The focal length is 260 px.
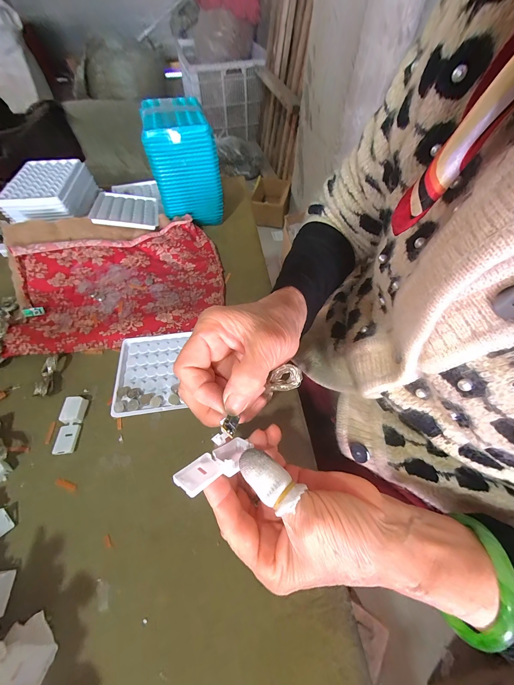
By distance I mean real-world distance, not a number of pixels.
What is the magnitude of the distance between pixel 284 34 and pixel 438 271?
1985 millimetres

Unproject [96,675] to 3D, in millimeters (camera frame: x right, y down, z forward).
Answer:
(-109, 227, 176)

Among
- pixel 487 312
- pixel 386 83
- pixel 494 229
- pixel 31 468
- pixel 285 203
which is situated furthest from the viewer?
pixel 285 203

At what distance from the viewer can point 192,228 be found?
411 mm

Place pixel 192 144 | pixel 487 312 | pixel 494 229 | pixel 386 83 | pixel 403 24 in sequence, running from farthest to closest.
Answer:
pixel 386 83 > pixel 403 24 > pixel 192 144 > pixel 487 312 > pixel 494 229

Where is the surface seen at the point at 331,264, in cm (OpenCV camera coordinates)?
(8.6, -9.1, 30.2)

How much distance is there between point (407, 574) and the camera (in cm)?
15.3

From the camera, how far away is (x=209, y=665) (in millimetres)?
181

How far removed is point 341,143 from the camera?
0.989 meters

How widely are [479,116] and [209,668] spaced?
1.218 feet

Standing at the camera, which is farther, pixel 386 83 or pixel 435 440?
pixel 386 83

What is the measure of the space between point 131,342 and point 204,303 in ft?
0.333

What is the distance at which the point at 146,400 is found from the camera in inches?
10.64

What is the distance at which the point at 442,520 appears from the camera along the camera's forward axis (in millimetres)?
192

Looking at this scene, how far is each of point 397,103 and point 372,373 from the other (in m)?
0.232

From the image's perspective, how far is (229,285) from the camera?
37.7cm

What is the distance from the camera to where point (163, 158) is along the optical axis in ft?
1.175

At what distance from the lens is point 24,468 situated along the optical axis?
0.246 m

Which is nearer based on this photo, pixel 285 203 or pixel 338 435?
pixel 338 435

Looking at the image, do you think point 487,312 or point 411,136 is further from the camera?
point 411,136

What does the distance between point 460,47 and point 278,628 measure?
404 mm

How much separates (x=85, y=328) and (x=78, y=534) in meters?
0.217

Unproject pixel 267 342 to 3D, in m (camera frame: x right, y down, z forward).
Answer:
(0.007, 0.000, 0.174)
